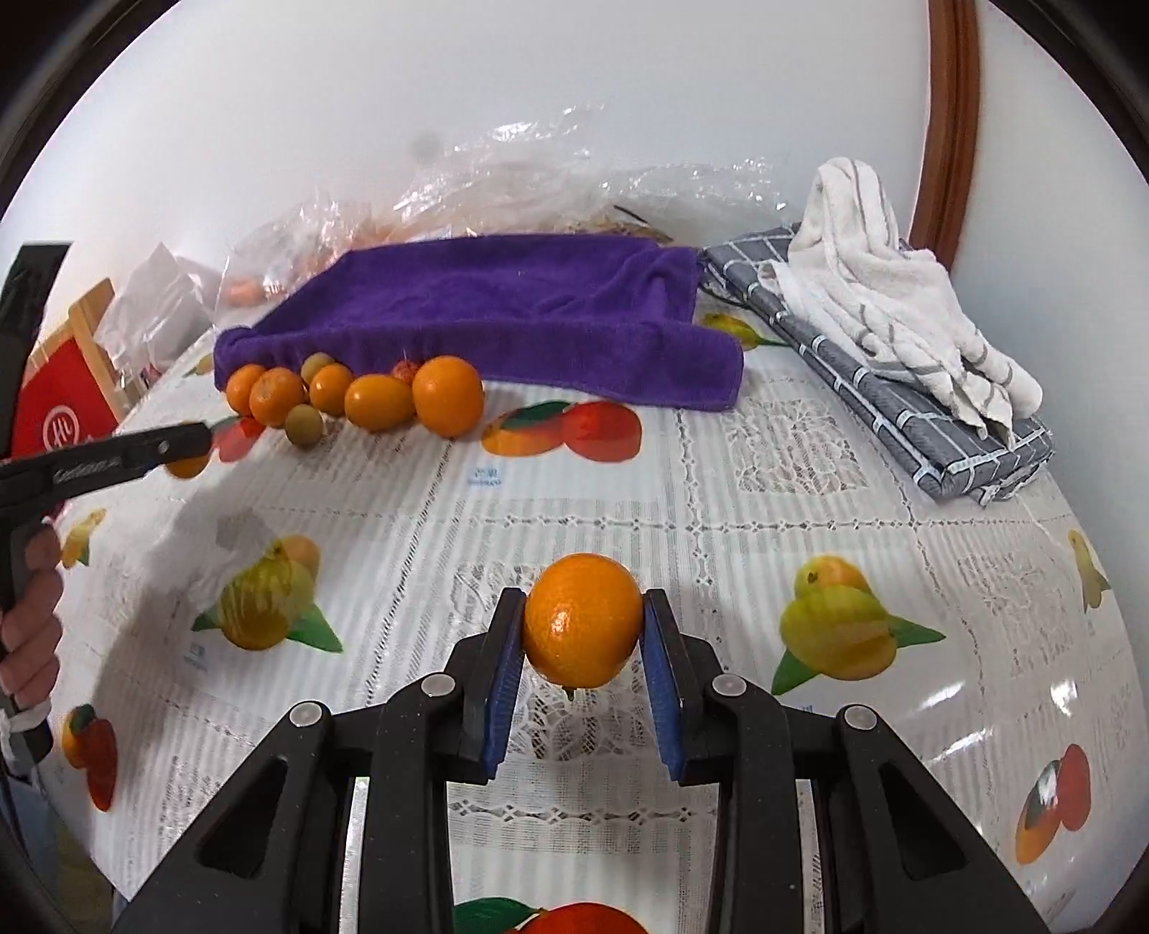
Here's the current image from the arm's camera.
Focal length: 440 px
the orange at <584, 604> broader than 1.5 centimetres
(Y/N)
Y

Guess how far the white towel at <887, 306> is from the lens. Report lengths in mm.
229 millimetres

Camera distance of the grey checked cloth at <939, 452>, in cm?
18.3 centimetres

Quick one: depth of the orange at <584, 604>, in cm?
10.1 centimetres

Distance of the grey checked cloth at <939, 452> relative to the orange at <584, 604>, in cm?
21.6 centimetres

